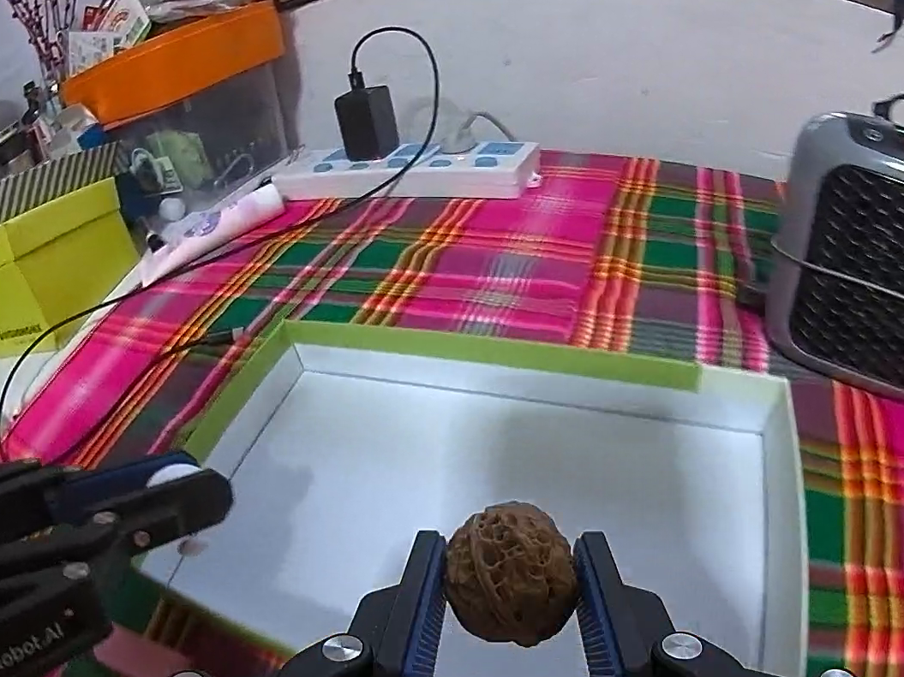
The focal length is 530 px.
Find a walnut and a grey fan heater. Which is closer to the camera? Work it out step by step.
Walnut: at (510, 568), depth ≈ 10.3 cm
Grey fan heater: at (895, 236), depth ≈ 16.8 cm
Comparison: 10.3 < 16.8
Answer: walnut
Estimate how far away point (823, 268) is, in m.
0.195
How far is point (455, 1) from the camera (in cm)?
42.0
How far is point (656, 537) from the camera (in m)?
0.190
